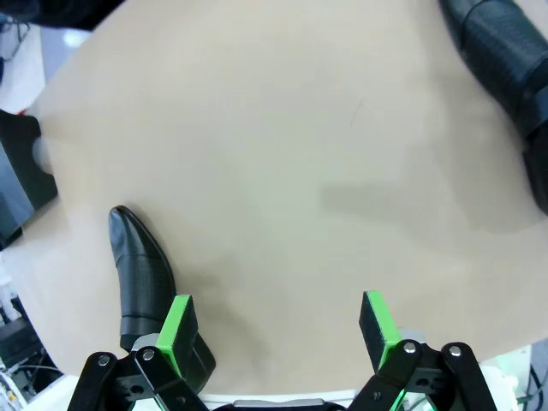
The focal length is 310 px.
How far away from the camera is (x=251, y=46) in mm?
292

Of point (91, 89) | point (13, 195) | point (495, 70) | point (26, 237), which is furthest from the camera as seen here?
point (26, 237)

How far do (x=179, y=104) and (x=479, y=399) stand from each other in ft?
1.20

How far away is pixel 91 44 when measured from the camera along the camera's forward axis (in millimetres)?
360

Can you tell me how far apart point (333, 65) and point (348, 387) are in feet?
1.24

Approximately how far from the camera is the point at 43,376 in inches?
85.98

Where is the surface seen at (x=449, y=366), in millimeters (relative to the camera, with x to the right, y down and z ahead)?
(55, 48, 78)

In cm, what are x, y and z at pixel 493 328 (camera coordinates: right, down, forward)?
(24.9, 13.2, 27.2)

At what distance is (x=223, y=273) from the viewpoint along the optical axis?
36.8 cm

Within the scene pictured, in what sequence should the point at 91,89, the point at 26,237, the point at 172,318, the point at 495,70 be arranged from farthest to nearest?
the point at 26,237 > the point at 91,89 > the point at 495,70 > the point at 172,318

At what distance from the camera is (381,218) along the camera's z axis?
0.29 metres

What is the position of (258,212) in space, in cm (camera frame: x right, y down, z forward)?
(-1.7, 0.0, 33.4)

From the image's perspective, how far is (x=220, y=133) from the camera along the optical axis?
32.6cm

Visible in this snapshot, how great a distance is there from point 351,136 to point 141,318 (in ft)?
1.04

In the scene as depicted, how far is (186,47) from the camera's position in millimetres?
314

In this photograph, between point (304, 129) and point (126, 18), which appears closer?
point (304, 129)

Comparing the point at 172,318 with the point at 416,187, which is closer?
the point at 172,318

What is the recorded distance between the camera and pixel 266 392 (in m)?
0.40

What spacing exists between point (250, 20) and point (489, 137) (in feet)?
0.88

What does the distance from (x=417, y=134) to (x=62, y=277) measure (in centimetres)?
64.3

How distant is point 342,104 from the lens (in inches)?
10.95

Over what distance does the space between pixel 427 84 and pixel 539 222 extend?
0.598ft

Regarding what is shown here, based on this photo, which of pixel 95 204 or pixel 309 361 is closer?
pixel 309 361
